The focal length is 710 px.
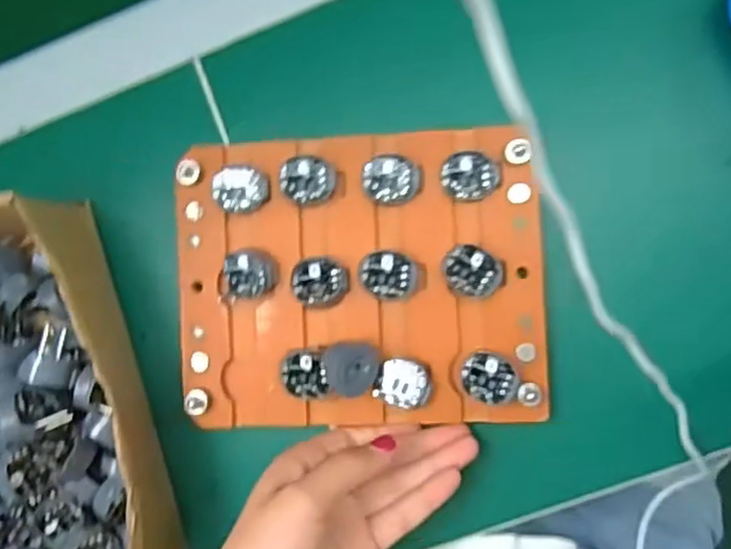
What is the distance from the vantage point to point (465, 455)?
35.0cm

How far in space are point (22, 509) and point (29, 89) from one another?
234 millimetres

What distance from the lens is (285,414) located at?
373 mm

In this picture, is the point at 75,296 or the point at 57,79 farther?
the point at 57,79

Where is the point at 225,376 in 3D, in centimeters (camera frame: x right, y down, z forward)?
(-7.4, 5.4, 37.9)

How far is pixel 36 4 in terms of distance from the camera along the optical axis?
912 millimetres

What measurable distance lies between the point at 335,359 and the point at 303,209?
8.3cm

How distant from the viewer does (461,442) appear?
1.161 ft

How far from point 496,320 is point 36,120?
0.946 ft

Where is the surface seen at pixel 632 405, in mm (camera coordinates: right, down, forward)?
(135, 66, 359)

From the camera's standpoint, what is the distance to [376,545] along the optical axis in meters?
0.34

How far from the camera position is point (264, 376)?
14.88 inches

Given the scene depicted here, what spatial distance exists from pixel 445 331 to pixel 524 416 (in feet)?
0.19

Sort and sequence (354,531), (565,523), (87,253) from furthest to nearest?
(565,523), (87,253), (354,531)

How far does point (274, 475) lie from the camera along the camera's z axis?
1.069 ft

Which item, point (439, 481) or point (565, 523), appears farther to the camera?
point (565, 523)

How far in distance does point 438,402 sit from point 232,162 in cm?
16.6

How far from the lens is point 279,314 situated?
0.37m

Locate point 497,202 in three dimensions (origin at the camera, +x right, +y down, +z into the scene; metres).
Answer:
(0.067, -0.036, 0.361)

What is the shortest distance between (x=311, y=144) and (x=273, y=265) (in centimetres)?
6.6

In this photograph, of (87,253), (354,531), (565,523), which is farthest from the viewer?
(565,523)

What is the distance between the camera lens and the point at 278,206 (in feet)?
1.23

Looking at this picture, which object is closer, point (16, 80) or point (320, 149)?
point (320, 149)
